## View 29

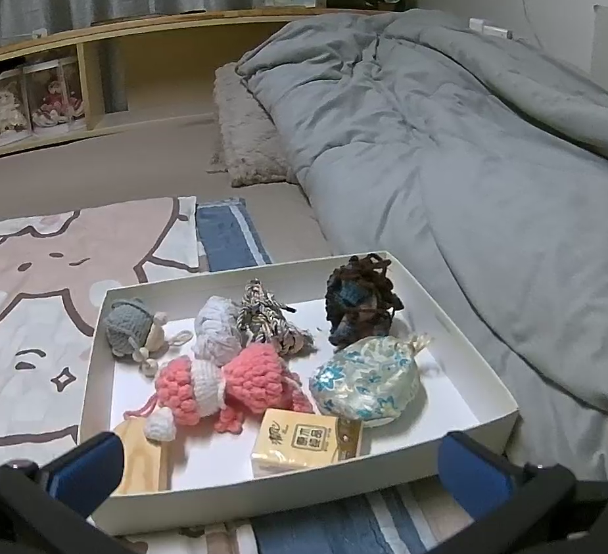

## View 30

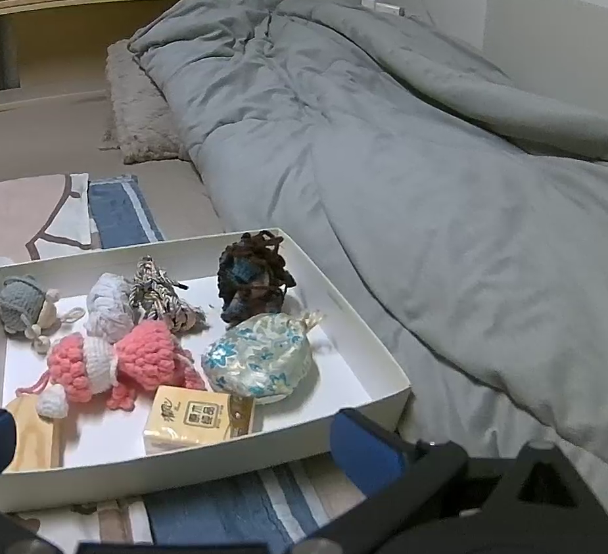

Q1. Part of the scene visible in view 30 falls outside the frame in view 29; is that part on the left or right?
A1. right

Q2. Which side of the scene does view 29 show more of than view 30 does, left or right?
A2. left

